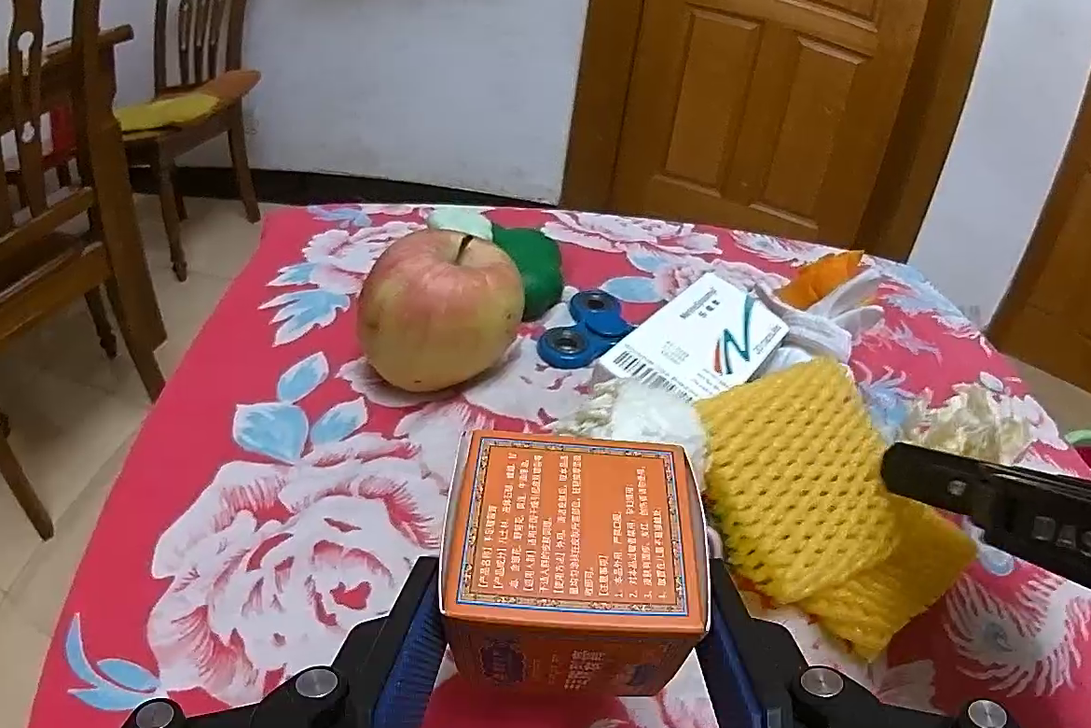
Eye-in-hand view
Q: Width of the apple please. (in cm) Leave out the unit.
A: 7
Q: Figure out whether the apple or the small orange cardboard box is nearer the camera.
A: small orange cardboard box
